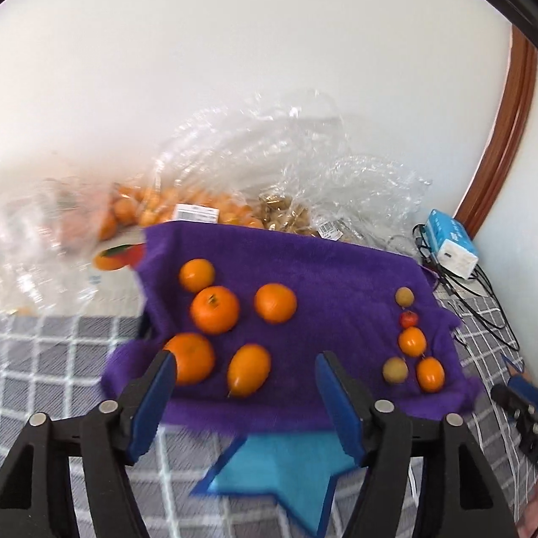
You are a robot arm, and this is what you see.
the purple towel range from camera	30.1 centimetres
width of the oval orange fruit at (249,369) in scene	3.2 centimetres
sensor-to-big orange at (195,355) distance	18.6 centimetres
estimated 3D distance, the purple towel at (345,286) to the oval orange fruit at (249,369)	17.4 centimetres
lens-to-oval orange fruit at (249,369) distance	18.8 centimetres
